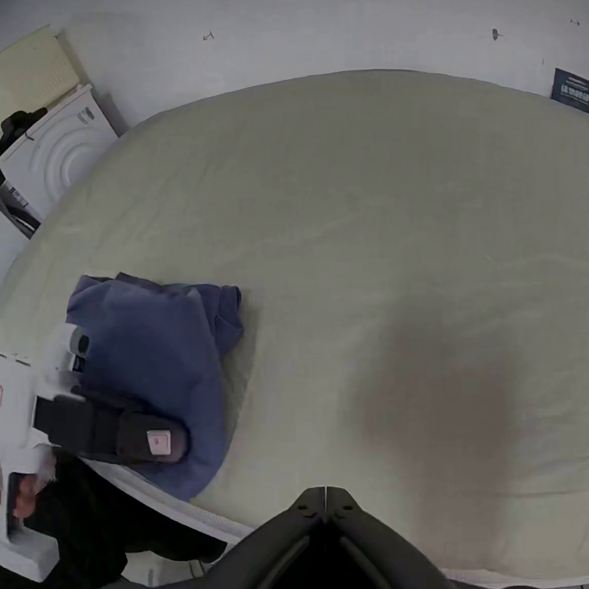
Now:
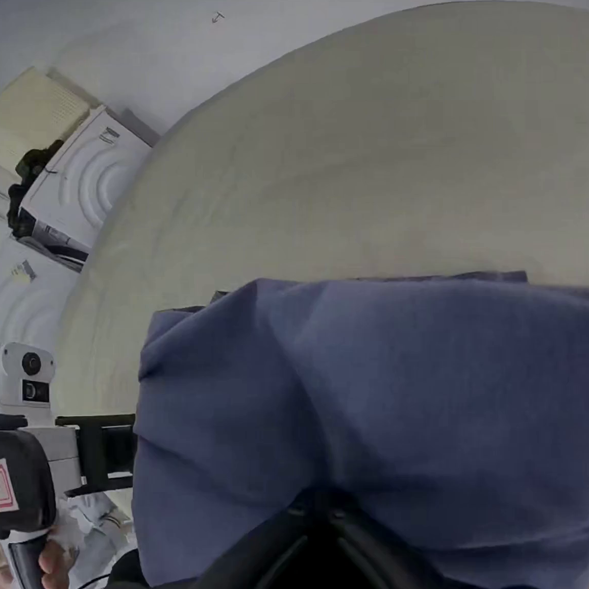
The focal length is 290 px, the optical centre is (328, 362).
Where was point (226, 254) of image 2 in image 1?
[142, 259]
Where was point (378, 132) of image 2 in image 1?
[237, 202]
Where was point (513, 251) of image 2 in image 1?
[256, 277]
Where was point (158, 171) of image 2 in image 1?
[116, 171]
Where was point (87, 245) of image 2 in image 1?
[41, 215]
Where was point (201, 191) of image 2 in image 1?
[140, 209]
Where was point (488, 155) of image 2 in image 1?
[276, 226]
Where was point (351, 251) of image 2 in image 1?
[195, 270]
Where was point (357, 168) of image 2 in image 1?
[216, 224]
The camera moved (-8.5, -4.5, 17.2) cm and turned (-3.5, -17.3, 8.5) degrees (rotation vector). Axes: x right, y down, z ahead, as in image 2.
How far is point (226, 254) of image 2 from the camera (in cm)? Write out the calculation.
Match in image 1: (142, 259)
Lens distortion: too large to triangulate
Depth ≈ 21.0 cm
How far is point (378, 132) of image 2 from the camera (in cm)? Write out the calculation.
Match in image 1: (237, 202)
Lens distortion: too large to triangulate
Depth ≈ 17.1 cm
